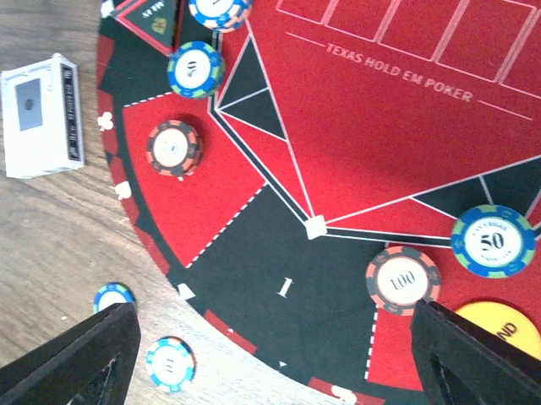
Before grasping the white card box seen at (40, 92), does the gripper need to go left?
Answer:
yes
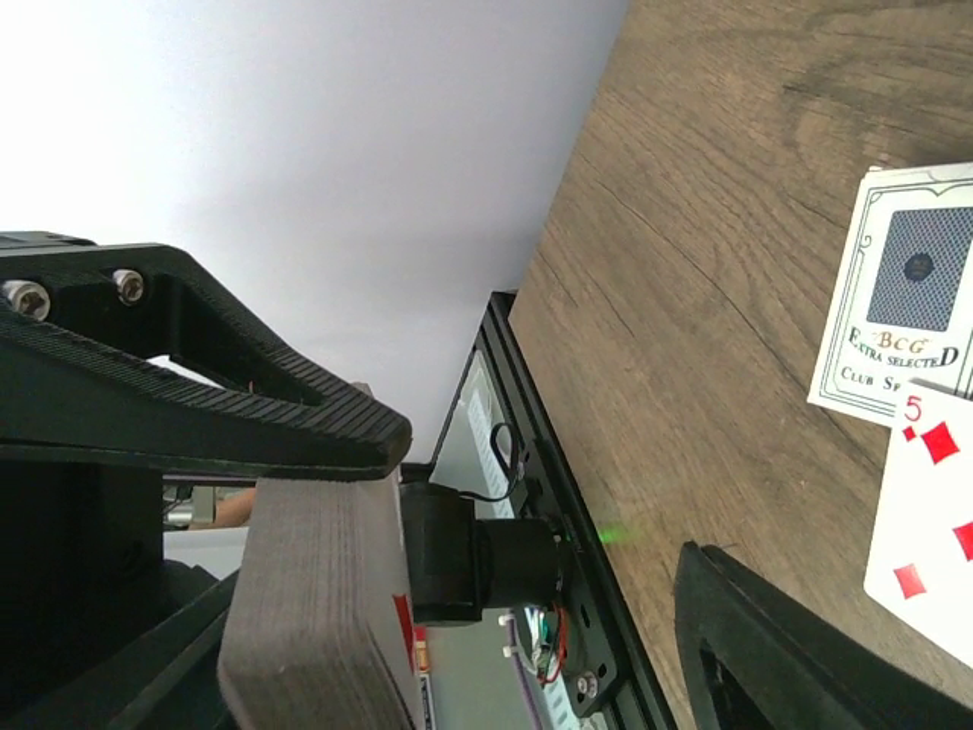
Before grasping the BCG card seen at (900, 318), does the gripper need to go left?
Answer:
no
